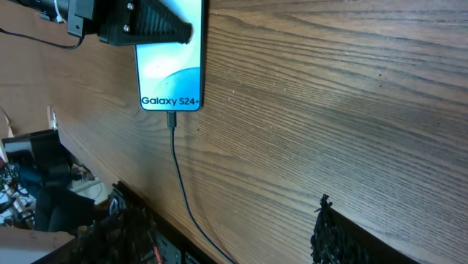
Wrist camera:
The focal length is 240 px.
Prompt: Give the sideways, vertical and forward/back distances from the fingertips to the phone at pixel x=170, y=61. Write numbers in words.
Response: seven centimetres to the left / three centimetres up / twenty-one centimetres forward

